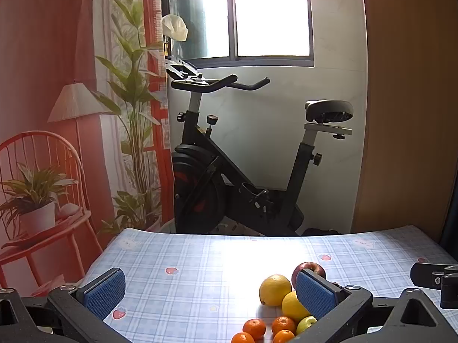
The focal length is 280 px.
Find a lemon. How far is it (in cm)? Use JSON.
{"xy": [276, 287], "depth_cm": 46.0}
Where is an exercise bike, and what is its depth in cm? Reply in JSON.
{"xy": [203, 197], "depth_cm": 144.3}
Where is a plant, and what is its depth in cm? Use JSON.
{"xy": [40, 187], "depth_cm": 78.8}
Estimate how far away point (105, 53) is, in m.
0.877
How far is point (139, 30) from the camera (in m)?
0.982
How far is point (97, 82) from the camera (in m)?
0.891
